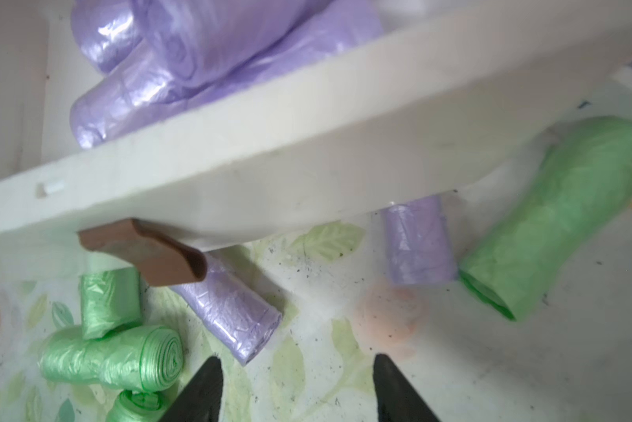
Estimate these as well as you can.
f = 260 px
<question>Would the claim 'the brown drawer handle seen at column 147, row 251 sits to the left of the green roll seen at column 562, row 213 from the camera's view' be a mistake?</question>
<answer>No.</answer>
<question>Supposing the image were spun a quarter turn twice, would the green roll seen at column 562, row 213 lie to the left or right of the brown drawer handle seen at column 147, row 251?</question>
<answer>Left.</answer>
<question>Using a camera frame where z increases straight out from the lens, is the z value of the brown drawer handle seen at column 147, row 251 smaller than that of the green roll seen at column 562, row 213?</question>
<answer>Yes.</answer>
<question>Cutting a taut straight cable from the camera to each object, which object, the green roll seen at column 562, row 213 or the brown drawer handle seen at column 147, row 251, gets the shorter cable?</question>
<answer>The brown drawer handle.</answer>
